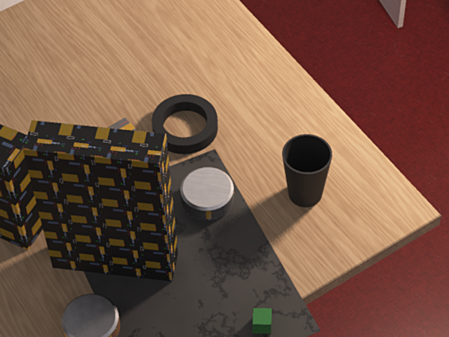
- Estimate the distance that separates the cup located at [306, 160] and the box located at [104, 199].
Options: 0.93 metres | 0.24 metres | 0.38 metres | 0.59 metres
- 0.38 metres
- In terms of depth, which comes first from the camera: the surface at [119, 159] or the cup located at [306, 160]?
Options: the surface at [119, 159] | the cup located at [306, 160]
- the surface at [119, 159]
- Camera-to-box located at [104, 199] range?
Options: 1.79 metres | 1.16 metres | 0.75 metres
- 1.79 metres
- At what distance from the camera does the can located at [207, 194] appear?
Options: 2.89 metres | 2.00 metres | 1.38 metres | 4.20 metres
- 2.00 metres
